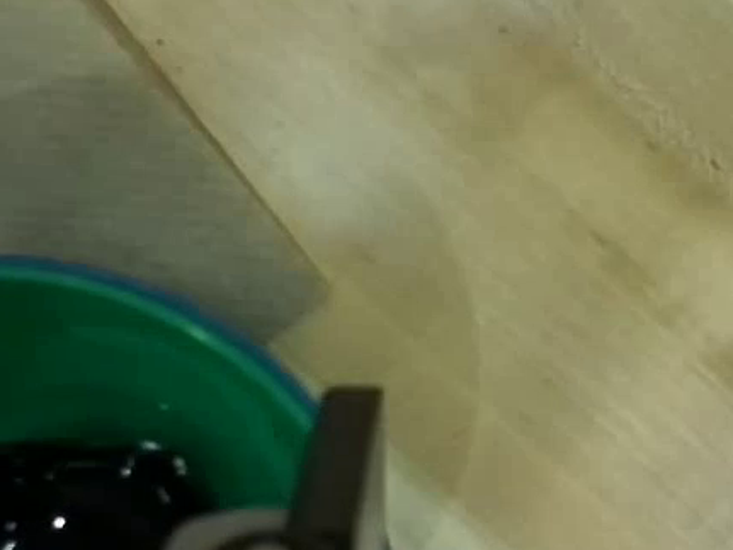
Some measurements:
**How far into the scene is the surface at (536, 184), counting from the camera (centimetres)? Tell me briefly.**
Its depth is about 23.3 centimetres.

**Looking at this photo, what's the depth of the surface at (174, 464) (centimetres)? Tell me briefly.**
The camera is 22.1 centimetres from the surface at (174, 464).

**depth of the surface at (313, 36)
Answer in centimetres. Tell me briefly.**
Depth: 23.3 centimetres.

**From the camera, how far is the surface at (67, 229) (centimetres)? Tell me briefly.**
Its depth is about 23.9 centimetres.

